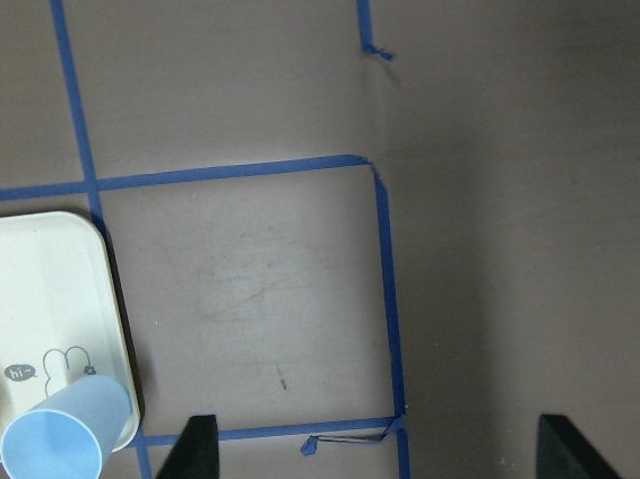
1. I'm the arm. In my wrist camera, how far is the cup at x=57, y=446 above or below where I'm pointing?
Down: 151 mm.
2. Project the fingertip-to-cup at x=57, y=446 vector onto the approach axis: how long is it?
263 mm.
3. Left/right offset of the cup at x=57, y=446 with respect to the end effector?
Left: 255 mm.
